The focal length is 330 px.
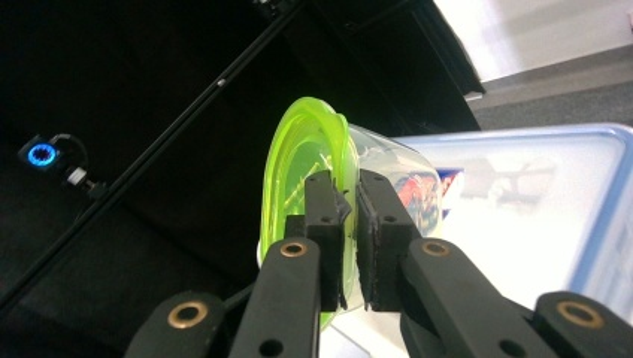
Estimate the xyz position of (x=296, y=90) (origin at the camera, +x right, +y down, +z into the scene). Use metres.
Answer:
(-0.081, -0.366, 1.344)

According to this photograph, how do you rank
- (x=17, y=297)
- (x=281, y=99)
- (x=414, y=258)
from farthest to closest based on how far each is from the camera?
1. (x=281, y=99)
2. (x=17, y=297)
3. (x=414, y=258)

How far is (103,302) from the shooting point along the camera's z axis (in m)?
1.045

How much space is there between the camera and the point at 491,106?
1746 millimetres

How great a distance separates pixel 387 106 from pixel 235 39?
0.728m

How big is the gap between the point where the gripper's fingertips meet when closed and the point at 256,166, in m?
1.209

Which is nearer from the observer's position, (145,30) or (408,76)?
(145,30)

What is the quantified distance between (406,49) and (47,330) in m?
1.512

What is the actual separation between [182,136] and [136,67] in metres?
0.255

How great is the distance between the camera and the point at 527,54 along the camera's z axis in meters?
1.567

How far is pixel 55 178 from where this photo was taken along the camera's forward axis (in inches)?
37.53

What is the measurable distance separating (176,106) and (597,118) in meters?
1.616

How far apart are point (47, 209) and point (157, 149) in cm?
35.0

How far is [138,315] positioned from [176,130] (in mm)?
649

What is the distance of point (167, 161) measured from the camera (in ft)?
3.673

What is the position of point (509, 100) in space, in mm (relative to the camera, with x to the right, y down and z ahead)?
(1011, -407, 1683)

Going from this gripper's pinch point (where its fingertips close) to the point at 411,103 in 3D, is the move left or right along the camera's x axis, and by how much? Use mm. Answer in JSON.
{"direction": "right", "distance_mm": 419}

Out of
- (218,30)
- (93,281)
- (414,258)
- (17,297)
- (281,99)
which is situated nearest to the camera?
(414,258)

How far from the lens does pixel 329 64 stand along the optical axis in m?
1.346

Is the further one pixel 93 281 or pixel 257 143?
pixel 257 143

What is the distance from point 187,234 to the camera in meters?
1.196

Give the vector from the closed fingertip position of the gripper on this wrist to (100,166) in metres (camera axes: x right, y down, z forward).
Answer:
(-0.680, -0.045, 0.893)

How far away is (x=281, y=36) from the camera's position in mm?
1255

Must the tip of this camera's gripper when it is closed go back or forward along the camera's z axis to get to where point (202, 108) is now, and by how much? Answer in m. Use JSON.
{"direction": "forward", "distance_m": 1.013}

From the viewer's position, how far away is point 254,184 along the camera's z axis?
1298 millimetres

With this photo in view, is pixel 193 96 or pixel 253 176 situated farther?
pixel 253 176

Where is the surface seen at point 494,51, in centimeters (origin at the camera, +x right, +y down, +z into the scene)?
(91.4, -65.0, 164.7)
